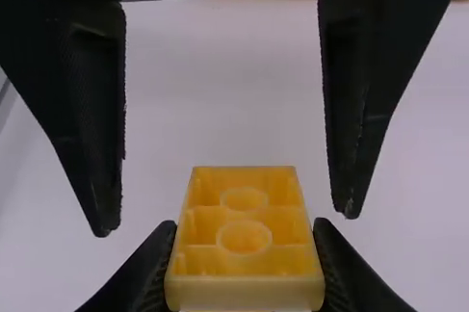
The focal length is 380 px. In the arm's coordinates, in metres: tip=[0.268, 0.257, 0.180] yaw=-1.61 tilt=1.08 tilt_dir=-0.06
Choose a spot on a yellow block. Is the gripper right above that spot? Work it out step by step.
Yellow block: pixel (265, 259)
Going straight down, the gripper lands at: (246, 241)
Gap right in the picture ≈ 0.003 m
Gap up in the picture ≈ -0.008 m
Picture right, in the arm's axes = (cos(yaw), sin(yaw)) = (cos(-1.61), sin(-1.61)) = (-0.039, -0.999)
Picture up, in the arm's axes = (-sin(yaw), cos(yaw)) = (0.999, -0.039)
Move = gap right × picture right + gap up × picture up = 0.003 × (-0.039, -0.999) + (-0.008) × (0.999, -0.039) = (-0.008, -0.003) m
Goal = tip + move = (0.268, 0.257) + (-0.008, -0.003) = (0.260, 0.254) m
Length of the move = √((-0.008)² + (-0.003)²) = 0.009 m
Lined up (within 0.02 m)? 0.009 < 0.02, so yes
